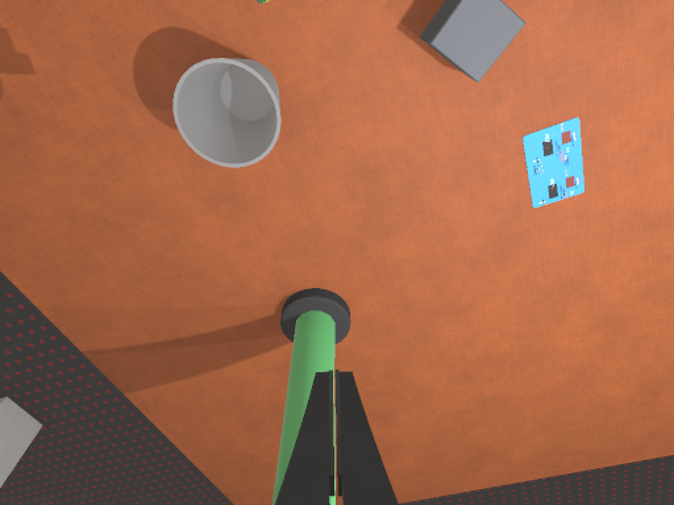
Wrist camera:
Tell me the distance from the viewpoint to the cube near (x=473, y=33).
roughly 31.5 centimeters
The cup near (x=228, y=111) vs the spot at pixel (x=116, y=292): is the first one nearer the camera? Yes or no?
yes
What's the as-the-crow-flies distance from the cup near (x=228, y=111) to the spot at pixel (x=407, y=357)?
roughly 39.7 centimeters
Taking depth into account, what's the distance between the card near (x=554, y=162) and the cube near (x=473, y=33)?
roughly 17.9 centimeters
